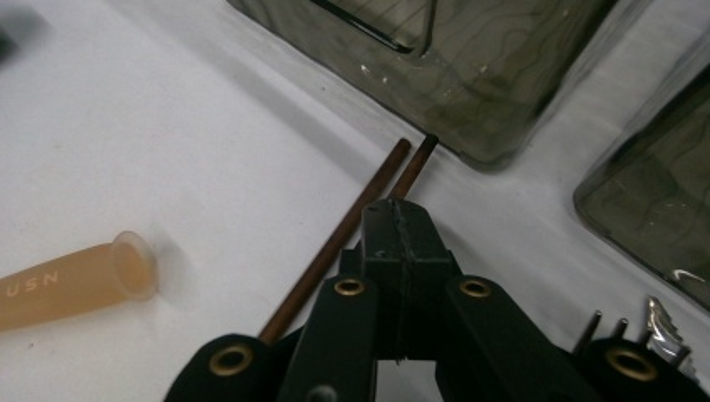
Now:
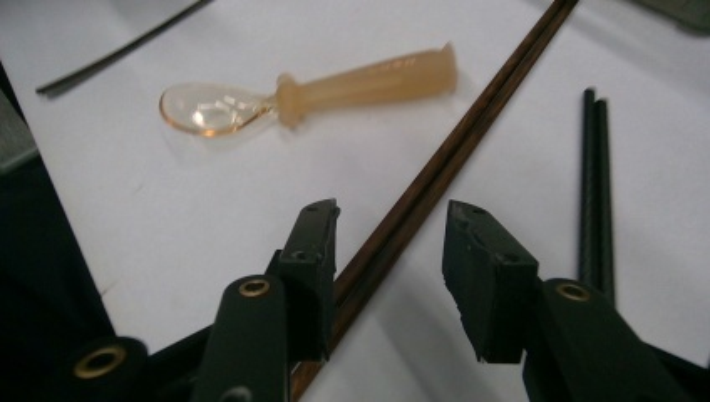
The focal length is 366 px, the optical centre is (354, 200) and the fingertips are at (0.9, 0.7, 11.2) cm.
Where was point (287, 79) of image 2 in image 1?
out of view
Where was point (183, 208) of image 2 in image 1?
out of view
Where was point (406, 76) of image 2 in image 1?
[52, 296]
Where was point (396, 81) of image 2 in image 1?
[43, 303]
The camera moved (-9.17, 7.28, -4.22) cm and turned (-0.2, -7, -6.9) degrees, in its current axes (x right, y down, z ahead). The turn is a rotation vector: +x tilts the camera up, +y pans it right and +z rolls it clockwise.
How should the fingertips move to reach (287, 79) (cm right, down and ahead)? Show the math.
Same point in image 1: out of view, so can't triangulate
Depth by eye ~ 16.4 cm
Right of the camera = (x - centre x) * depth / focal length = (287 - 354) * 16.4 / 366 = -3.0 cm
Down from the camera = (y - centre y) * depth / focal length = (79 - 200) * 16.4 / 366 = -5.4 cm
Offset = (right, down, depth) - fingertips = (-3.0, -5.4, 16.4) - (0.9, 0.7, 11.2) = (-3.9, -6.1, 5.2) cm
Would the fingertips close on that exact spot? no
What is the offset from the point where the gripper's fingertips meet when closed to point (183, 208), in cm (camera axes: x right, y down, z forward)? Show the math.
Same point in image 1: out of view, so can't triangulate
Depth by eye ~ 15.4 cm
Right of the camera = (x - centre x) * depth / focal length = (183 - 354) * 15.4 / 366 = -7.2 cm
Down from the camera = (y - centre y) * depth / focal length = (208 - 200) * 15.4 / 366 = 0.3 cm
Offset = (right, down, depth) - fingertips = (-7.2, 0.3, 15.4) - (0.9, 0.7, 11.2) = (-8.1, -0.4, 4.2) cm
Would the fingertips close on that exact spot? no
